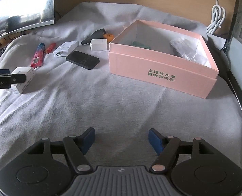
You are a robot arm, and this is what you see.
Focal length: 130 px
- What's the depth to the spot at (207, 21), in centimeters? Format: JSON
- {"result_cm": 28.6}
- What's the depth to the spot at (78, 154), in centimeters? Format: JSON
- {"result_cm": 6.9}
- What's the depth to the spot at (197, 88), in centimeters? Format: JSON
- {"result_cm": 19.9}
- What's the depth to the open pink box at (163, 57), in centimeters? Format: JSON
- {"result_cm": 18.8}
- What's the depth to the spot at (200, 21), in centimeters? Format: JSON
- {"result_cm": 29.9}
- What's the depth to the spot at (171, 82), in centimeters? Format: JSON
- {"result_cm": 21.4}
